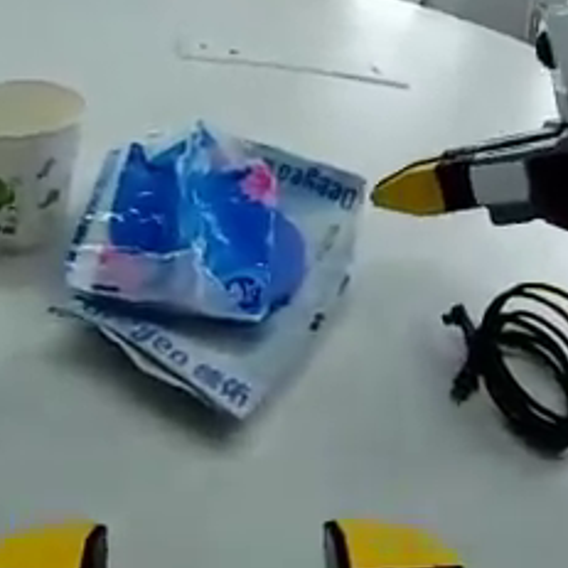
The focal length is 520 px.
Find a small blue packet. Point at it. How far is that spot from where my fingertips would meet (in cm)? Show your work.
Where the fingertips would meet: at (206, 500), depth ≈ 12.4 cm
Small blue packet: at (183, 234), depth ≈ 25.3 cm
Ahead = object depth − fingertip depth = 25.3 − 12.4 = 12.9 cm
Right of the fingertips ≈ -1.4 cm
Down from the fingertips ≈ -8.2 cm
Total distance = √(ahead² + right² + down²) = √(12.9² + (-1.4)² + (-8.2)²) = 15.3 cm
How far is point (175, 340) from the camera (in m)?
0.241
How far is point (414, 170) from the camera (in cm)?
25.8
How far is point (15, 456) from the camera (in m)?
0.203
